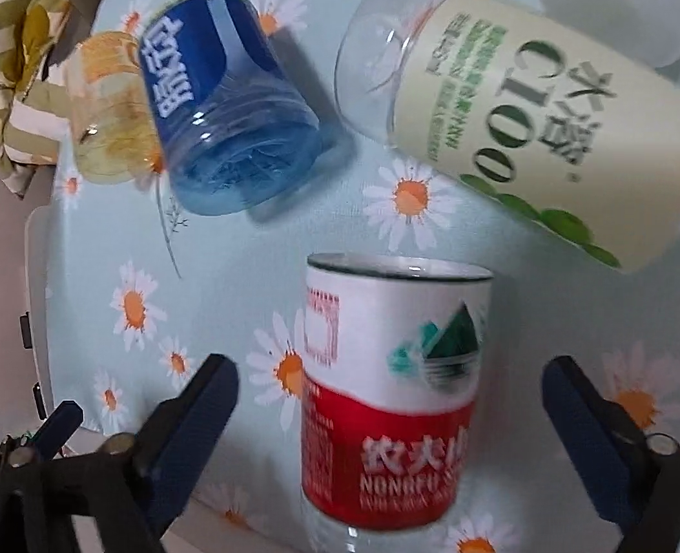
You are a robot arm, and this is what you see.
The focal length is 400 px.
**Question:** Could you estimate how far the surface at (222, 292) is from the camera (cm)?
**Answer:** Somewhere near 21 centimetres.

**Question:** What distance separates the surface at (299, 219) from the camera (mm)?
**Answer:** The surface at (299, 219) sits about 184 millimetres away.

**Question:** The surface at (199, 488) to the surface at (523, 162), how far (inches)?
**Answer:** roughly 11 inches

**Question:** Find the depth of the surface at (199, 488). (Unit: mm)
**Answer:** Depth: 241 millimetres.

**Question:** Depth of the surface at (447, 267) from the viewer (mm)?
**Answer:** I'd estimate 153 millimetres.

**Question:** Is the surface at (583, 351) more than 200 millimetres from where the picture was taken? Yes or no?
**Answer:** no

